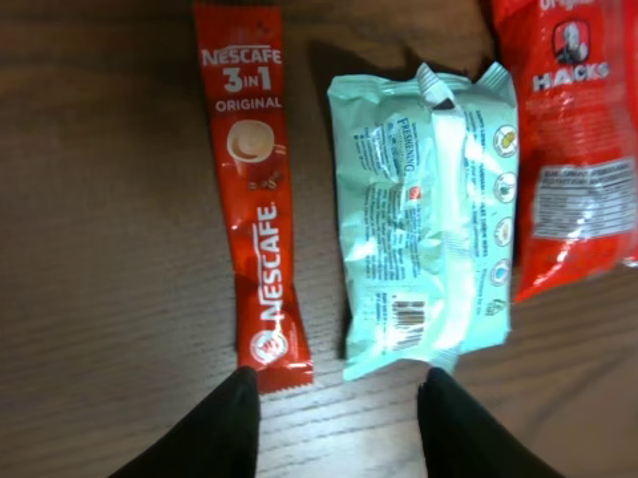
Right now, the printed barcode at (407, 310) is 9cm from the gripper tips.
The side of the gripper that the pale green packet at (425, 128) is on is the right.
For the jaws to point directly at the pale green packet at (425, 128), the camera frame direction is up.
